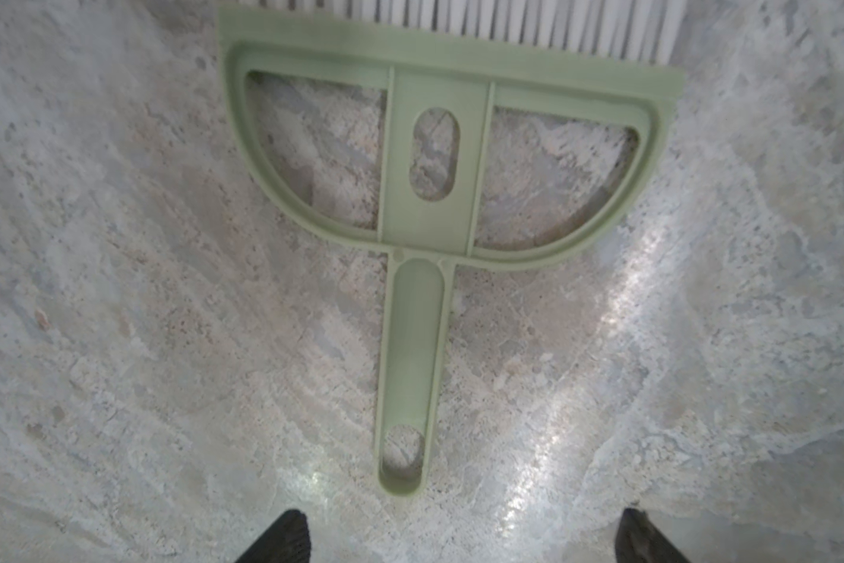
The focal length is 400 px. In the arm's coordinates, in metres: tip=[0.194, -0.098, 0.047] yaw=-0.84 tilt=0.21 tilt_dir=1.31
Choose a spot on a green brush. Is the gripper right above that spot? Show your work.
Green brush: pixel (433, 168)
Spot straight below the gripper: (461, 434)
Gap right in the picture ≈ -0.008 m
Gap up in the picture ≈ 0.078 m
Picture right, in the arm's axes = (cos(yaw), sin(yaw)) = (cos(-0.84), sin(-0.84)) = (0.667, -0.745)
Picture up, in the arm's axes = (-sin(yaw), cos(yaw)) = (0.745, 0.667)
Move = gap right * picture right + gap up * picture up = -0.008 * (0.667, -0.745) + 0.078 * (0.745, 0.667) = (0.053, 0.058) m
Target = tip + move = (0.194, -0.098) + (0.053, 0.058) = (0.247, -0.040) m
Length of the move = sqrt(0.053^2 + 0.058^2) = 0.079 m
Lined up (within 0.02 m)? 0.079 >= 0.02, so no
